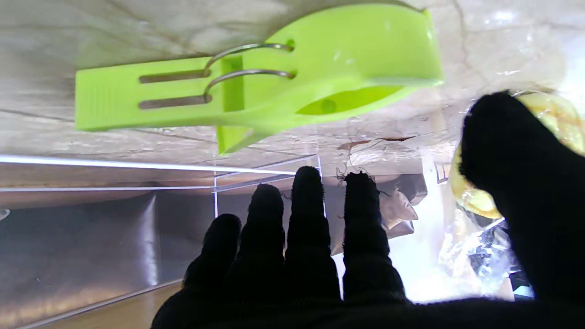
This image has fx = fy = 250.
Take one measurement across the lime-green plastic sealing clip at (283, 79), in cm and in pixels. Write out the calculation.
True size ≈ 15.2 cm
Edges: (82, 129), (436, 42)
Size in pixels = √((436 - 82)² + (129 - 42)²) = 365 px
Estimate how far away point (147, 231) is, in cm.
48.4
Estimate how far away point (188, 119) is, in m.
0.109
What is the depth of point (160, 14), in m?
0.085
